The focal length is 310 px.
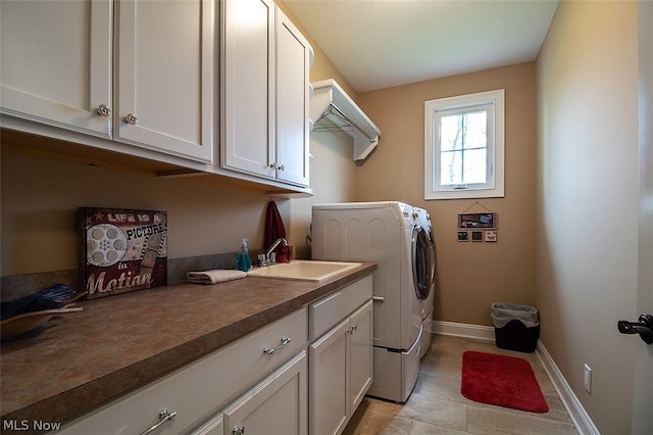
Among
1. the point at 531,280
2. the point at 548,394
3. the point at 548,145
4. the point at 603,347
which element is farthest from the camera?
the point at 531,280

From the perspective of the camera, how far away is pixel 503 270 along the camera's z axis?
3.09 meters

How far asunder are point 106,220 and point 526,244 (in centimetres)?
335

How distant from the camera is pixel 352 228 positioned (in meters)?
2.19

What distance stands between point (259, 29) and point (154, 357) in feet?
4.72

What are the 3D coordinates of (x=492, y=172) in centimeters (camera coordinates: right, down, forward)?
(170, -46, 315)

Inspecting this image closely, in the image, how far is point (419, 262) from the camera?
236 cm

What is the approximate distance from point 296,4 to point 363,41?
0.69 meters

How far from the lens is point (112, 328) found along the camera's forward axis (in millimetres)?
756

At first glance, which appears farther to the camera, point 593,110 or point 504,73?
point 504,73

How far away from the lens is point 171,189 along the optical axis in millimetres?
1369

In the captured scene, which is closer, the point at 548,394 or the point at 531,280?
the point at 548,394

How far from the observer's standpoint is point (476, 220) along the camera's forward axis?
3.19 meters

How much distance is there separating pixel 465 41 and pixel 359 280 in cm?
232

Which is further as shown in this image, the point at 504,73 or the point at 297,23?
the point at 504,73

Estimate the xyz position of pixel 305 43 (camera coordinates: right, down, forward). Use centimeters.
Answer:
(-13, -106, 188)

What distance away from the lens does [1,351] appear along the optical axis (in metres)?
0.61

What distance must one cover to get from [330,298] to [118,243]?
877mm

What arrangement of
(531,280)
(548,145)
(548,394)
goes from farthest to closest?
(531,280), (548,145), (548,394)

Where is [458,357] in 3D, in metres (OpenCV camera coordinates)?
(1.16, 1.23, 2.71)

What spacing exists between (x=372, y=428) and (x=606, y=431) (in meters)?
1.12

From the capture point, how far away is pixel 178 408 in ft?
2.21

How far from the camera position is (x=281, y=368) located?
1058 millimetres
